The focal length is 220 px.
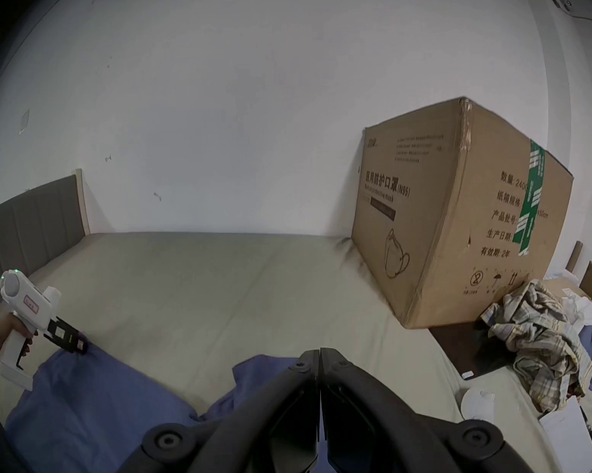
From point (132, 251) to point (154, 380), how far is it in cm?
65.0

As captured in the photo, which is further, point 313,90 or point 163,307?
point 313,90

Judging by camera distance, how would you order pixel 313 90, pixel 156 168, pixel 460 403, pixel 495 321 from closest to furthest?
pixel 460 403, pixel 495 321, pixel 313 90, pixel 156 168

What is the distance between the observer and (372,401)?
5.4 cm

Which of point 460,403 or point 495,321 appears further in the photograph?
point 495,321

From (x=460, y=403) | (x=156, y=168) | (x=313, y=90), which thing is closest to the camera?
(x=460, y=403)

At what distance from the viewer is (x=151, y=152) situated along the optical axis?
2.760ft

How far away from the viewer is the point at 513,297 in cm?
34.8

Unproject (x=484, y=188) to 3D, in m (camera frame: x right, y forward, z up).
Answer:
(0.345, 0.297, 0.102)

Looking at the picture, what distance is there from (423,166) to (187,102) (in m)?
0.942

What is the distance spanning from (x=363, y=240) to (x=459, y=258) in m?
0.455

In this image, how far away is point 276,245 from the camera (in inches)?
32.68

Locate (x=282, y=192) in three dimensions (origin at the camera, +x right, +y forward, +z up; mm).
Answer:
(-59, 917, 185)

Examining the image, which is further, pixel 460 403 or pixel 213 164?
pixel 213 164

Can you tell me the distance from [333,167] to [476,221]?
0.641 m

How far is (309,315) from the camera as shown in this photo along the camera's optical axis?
457 millimetres

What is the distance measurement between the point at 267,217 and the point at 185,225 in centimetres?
40.2

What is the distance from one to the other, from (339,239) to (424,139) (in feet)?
1.981

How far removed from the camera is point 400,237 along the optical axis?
500 millimetres

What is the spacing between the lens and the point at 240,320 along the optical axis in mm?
432

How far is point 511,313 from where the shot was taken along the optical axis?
1.063 feet

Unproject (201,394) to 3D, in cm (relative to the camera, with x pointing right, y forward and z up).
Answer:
(-15.6, 25.8, -23.6)

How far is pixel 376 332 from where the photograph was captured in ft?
1.334
